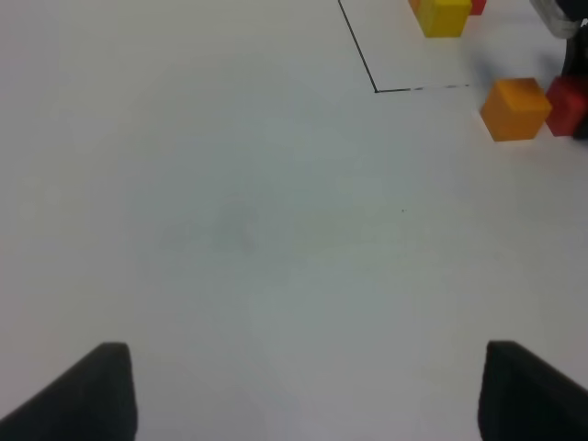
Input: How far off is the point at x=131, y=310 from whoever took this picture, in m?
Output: 0.377 m
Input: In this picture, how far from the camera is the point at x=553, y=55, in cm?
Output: 60.1 cm
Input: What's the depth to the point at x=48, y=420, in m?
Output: 0.094 m
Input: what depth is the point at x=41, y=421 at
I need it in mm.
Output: 93 mm
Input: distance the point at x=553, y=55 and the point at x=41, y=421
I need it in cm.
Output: 63.5 cm
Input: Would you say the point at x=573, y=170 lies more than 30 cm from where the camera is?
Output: Yes
